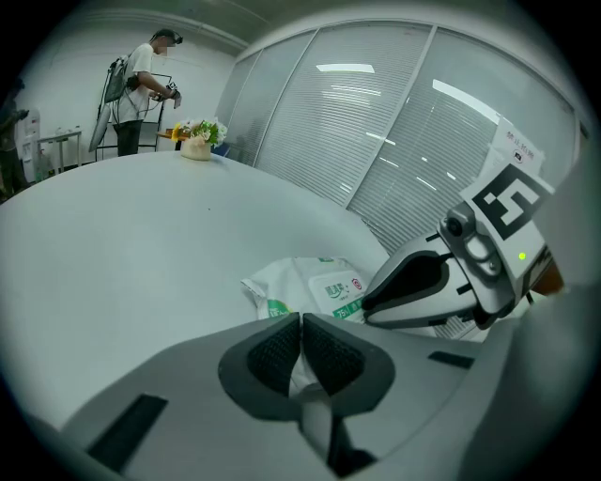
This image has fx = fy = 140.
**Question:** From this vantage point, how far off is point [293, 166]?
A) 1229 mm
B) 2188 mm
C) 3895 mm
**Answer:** A) 1229 mm

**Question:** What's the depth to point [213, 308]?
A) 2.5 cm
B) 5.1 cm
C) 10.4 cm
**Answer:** C) 10.4 cm

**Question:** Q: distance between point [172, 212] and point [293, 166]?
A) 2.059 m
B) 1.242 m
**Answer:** B) 1.242 m

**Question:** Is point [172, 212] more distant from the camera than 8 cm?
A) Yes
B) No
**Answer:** A) Yes

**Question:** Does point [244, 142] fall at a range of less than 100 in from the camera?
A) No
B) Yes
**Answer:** B) Yes

